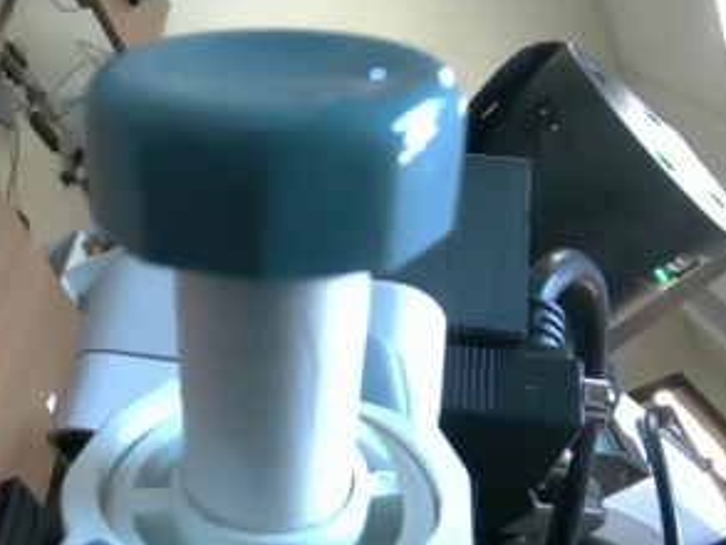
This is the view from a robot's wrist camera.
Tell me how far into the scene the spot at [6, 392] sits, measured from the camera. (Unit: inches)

Around 27.0 inches.

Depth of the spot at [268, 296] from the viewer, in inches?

Around 2.5 inches.

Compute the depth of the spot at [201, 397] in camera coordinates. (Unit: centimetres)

Around 6.7 centimetres.

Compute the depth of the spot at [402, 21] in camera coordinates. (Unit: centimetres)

Around 411.8 centimetres.

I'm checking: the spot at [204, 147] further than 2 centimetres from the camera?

Yes.

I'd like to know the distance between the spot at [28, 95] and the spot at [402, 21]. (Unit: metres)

Around 1.907 metres.

